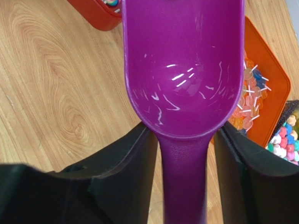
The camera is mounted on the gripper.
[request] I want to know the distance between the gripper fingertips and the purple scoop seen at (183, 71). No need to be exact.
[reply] 4 cm
